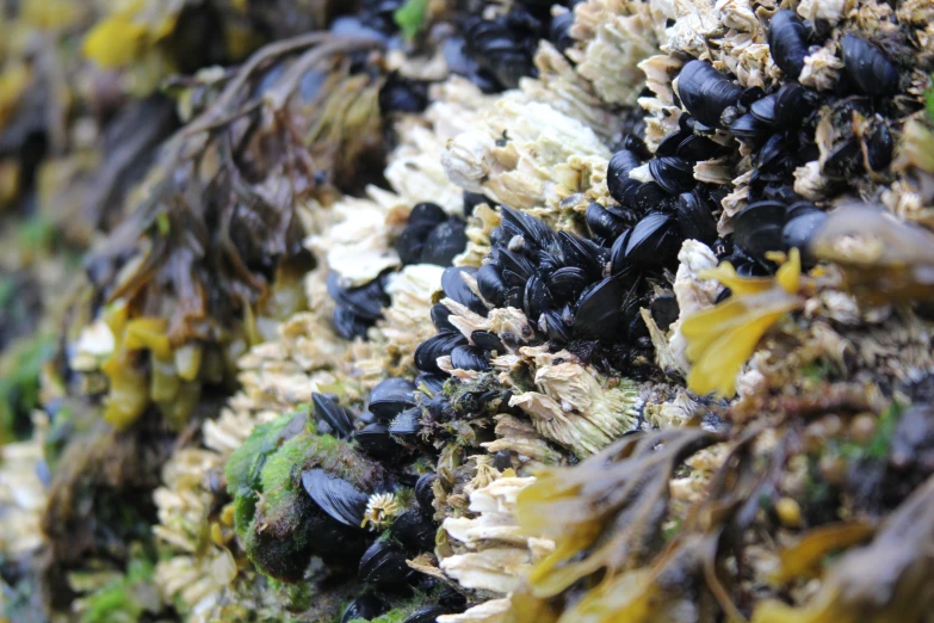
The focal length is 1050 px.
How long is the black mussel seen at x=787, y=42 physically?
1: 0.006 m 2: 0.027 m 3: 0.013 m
2
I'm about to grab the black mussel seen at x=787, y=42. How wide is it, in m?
0.015 m
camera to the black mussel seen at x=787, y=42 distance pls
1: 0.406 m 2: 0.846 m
1
